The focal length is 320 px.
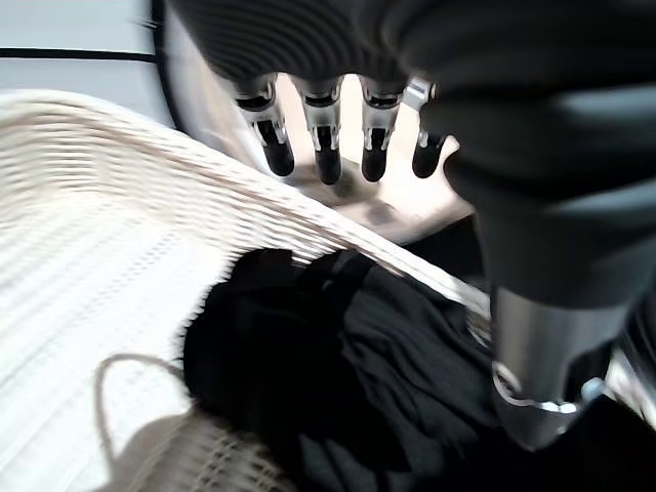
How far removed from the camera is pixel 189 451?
7.28 inches

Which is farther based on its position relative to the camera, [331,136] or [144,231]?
[144,231]

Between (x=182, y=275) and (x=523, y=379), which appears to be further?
(x=182, y=275)

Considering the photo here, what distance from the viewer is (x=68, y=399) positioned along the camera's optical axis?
0.639 feet

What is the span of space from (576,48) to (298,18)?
51mm

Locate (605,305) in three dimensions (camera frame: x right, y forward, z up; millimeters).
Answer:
(51, 61, -8)

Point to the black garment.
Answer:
(338, 359)

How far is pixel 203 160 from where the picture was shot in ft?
0.781

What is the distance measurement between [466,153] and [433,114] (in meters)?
0.010

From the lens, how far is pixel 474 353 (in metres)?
0.206

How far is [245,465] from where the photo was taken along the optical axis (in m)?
0.179

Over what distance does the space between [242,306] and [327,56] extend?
16.8cm

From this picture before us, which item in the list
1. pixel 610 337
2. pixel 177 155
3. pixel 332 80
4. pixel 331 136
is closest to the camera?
pixel 610 337

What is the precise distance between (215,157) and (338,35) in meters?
0.193

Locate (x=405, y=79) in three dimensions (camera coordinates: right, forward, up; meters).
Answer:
(0.020, 0.093, 0.053)

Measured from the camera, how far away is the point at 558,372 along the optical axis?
7.5 centimetres

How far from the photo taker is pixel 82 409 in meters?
0.194

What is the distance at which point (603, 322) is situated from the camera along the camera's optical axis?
0.064 m
